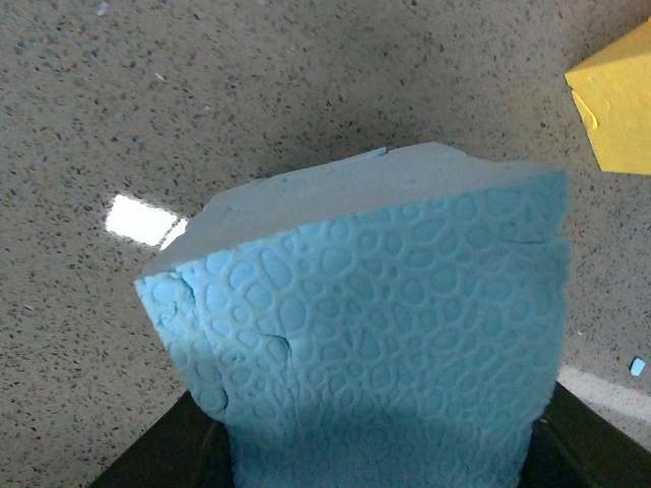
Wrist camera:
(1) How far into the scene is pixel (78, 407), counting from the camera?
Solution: Pixel (78, 407) sits about 20.9 cm away.
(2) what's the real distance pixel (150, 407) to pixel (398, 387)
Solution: Best guess: 19.6 cm.
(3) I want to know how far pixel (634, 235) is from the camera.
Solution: It's roughly 24.3 cm from the lens.
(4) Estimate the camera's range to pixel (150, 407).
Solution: I'd estimate 21.6 cm.
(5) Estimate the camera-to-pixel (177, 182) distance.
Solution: It's roughly 19.3 cm from the lens.
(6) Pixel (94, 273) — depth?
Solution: Approximately 19.6 cm.
